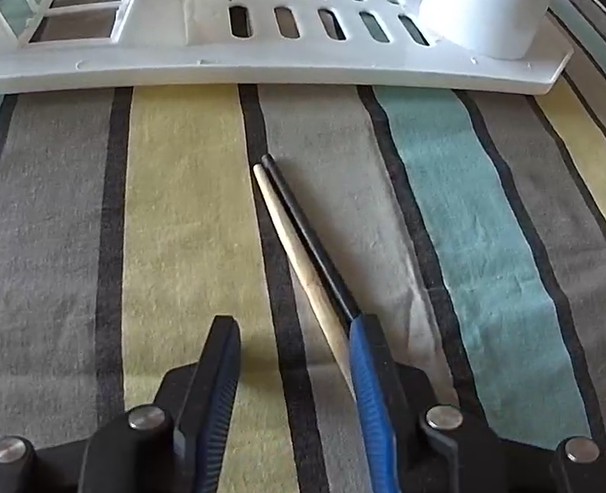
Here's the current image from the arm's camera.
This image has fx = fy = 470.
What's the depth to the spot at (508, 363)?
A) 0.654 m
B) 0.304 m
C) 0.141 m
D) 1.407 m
C) 0.141 m
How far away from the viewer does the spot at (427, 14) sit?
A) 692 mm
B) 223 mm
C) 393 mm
B) 223 mm
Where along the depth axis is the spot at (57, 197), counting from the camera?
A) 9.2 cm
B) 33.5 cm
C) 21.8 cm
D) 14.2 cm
D) 14.2 cm
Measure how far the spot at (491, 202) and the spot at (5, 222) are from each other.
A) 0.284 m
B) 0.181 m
B) 0.181 m
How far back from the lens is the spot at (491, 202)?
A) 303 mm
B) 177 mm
B) 177 mm
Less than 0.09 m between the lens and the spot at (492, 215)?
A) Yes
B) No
B) No
